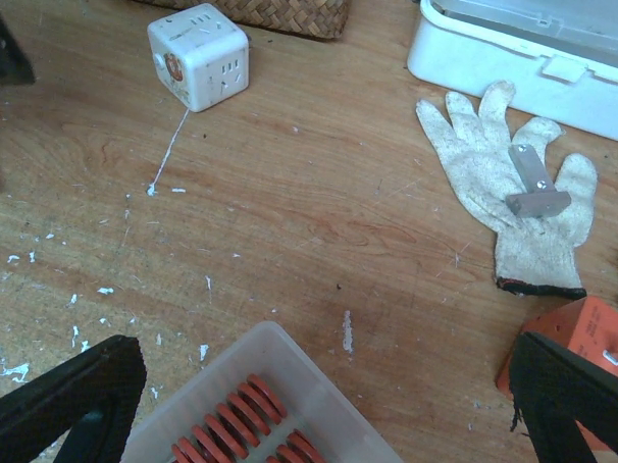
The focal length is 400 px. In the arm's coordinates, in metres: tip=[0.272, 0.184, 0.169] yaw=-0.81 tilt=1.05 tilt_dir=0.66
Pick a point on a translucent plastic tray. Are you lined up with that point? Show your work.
Translucent plastic tray: at (266, 353)
Spot straight below the gripper: (285, 415)
Error right in the picture ≈ -0.013 m
Error up in the picture ≈ 0.024 m
Picture right, in the arm's axes = (cos(yaw), sin(yaw)) = (cos(-0.81), sin(-0.81)) = (0.689, -0.724)
Picture up, in the arm's axes = (-sin(yaw), cos(yaw)) = (0.724, 0.689)
Move = error right * picture right + error up * picture up = -0.013 * (0.689, -0.724) + 0.024 * (0.724, 0.689) = (0.008, 0.026) m
Target = tip + move = (0.272, 0.184) + (0.008, 0.026) = (0.280, 0.210) m
Length of the move = sqrt(0.008^2 + 0.026^2) = 0.027 m
Lined up (within 0.02 m)? 0.027 >= 0.02, so no
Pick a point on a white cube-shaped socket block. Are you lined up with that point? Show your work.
White cube-shaped socket block: at (200, 49)
Spot straight below the gripper: (285, 415)
Error right in the picture ≈ -0.082 m
Error up in the picture ≈ 0.243 m
Picture right, in the arm's axes = (cos(yaw), sin(yaw)) = (cos(-0.81), sin(-0.81)) = (0.689, -0.724)
Picture up, in the arm's axes = (-sin(yaw), cos(yaw)) = (0.724, 0.689)
Move = error right * picture right + error up * picture up = -0.082 * (0.689, -0.724) + 0.243 * (0.724, 0.689) = (0.119, 0.227) m
Target = tip + move = (0.272, 0.184) + (0.119, 0.227) = (0.391, 0.411) m
Length of the move = sqrt(0.119^2 + 0.227^2) = 0.256 m
Lined up (within 0.02 m)? 0.256 >= 0.02, so no
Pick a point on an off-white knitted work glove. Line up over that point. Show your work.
Off-white knitted work glove: at (535, 261)
Spot straight below the gripper: (285, 415)
Error right in the picture ≈ 0.185 m
Error up in the picture ≈ 0.111 m
Picture right, in the arm's axes = (cos(yaw), sin(yaw)) = (cos(-0.81), sin(-0.81)) = (0.689, -0.724)
Picture up, in the arm's axes = (-sin(yaw), cos(yaw)) = (0.724, 0.689)
Move = error right * picture right + error up * picture up = 0.185 * (0.689, -0.724) + 0.111 * (0.724, 0.689) = (0.208, -0.057) m
Target = tip + move = (0.272, 0.184) + (0.208, -0.057) = (0.480, 0.127) m
Length of the move = sqrt(0.208^2 + (-0.057)^2) = 0.216 m
Lined up to begin with (within 0.02 m)? 0.216 >= 0.02, so no
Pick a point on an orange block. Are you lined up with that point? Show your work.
Orange block: at (585, 325)
Spot straight below the gripper: (285, 415)
Error right in the picture ≈ 0.161 m
Error up in the picture ≈ 0.044 m
Picture right, in the arm's axes = (cos(yaw), sin(yaw)) = (cos(-0.81), sin(-0.81)) = (0.689, -0.724)
Picture up, in the arm's axes = (-sin(yaw), cos(yaw)) = (0.724, 0.689)
Move = error right * picture right + error up * picture up = 0.161 * (0.689, -0.724) + 0.044 * (0.724, 0.689) = (0.143, -0.086) m
Target = tip + move = (0.272, 0.184) + (0.143, -0.086) = (0.415, 0.098) m
Length of the move = sqrt(0.143^2 + (-0.086)^2) = 0.167 m
Lined up (within 0.02 m)? 0.167 >= 0.02, so no
